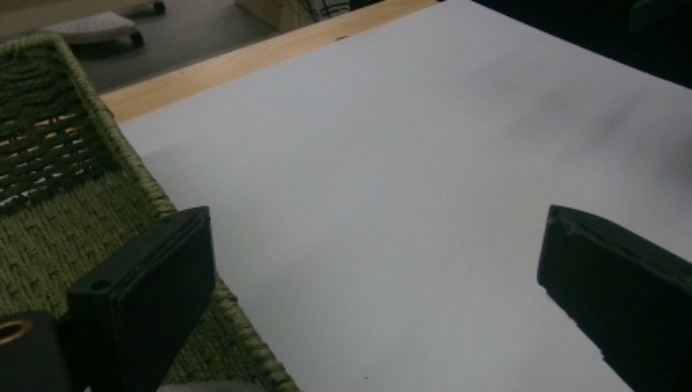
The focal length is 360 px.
Measure the surface at (12,203) to the surface at (79,187), straight line. In cm, please. No need to be exact. Digits only.
5
How far does the camera sit from the surface at (12,203) (cm)? No need to be exact. Digits only.
28
20cm — is the surface at (575,160) closer than that to the camera?
no
Estimate depth: the surface at (199,258). In cm, please. No need to be exact. Digits only.
8
Which is closest to the camera between the surface at (560,160) and the surface at (79,187)?
surface at (79,187)
what is distance between the surface at (575,160) and the surface at (199,258)
In cm, please. No need to be exact. Digits only.
40
Estimate the distance between the camera and the surface at (371,312). In cm, please. No need to be exact. Digits only.
25
For this image, determine the depth of the surface at (260,267). In cm, please. No need to be exact. Digits only.
27
